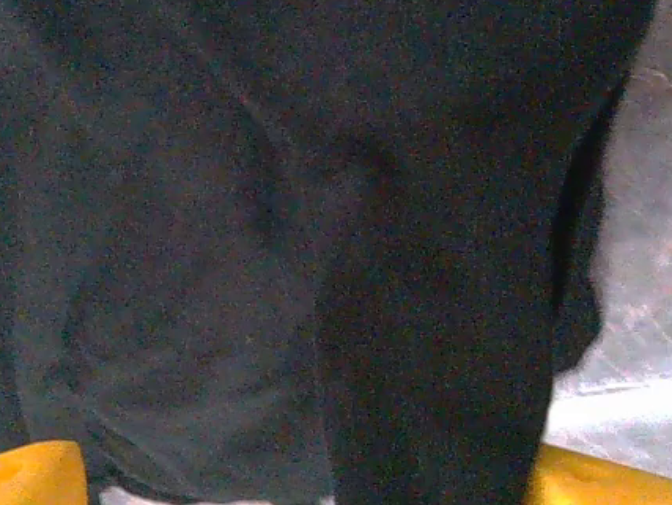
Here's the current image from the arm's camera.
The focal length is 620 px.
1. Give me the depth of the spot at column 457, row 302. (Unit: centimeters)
10.1 centimeters.
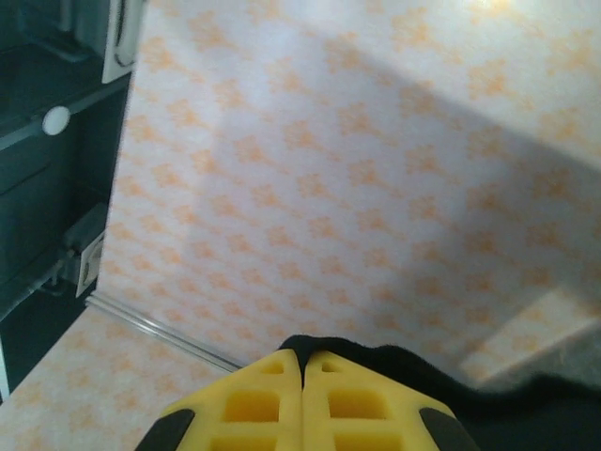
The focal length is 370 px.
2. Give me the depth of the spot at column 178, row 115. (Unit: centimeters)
60.4 centimeters.
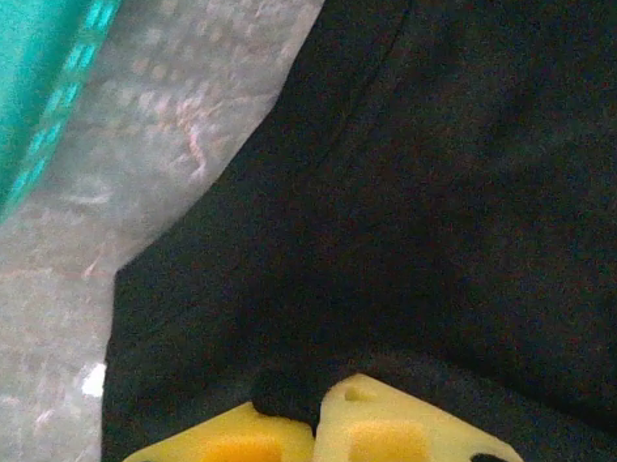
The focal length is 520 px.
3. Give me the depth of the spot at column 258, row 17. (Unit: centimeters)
14.0 centimeters.
